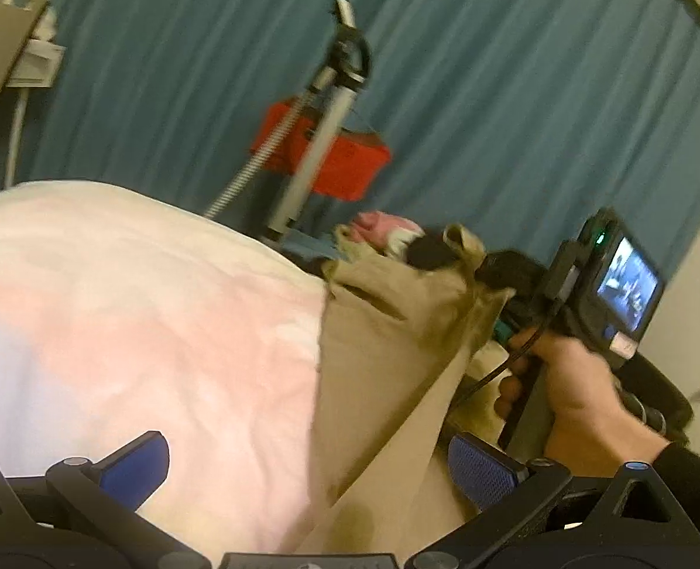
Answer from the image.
Query: Q: distance between the point at [582, 60] and the point at [9, 445]? Answer in centimeters.
Result: About 190.6 cm
Query: Which object lies further away from the lens, the point at [557, 155] or the point at [299, 348]?
Result: The point at [557, 155]
Query: the point at [327, 436] vs the point at [680, 328], which is further away
Result: The point at [680, 328]
Query: What distance separates the point at [299, 348] from the point at [124, 1]? Answer in centimeters.
Result: About 151.5 cm
Query: Does the gap between the lens and the point at [582, 60] exceed 200 cm? (yes/no)
Result: No
Query: What depth would a depth sensor at the camera report for the point at [124, 1]? Answer in centimeters.
Result: About 116.3 cm
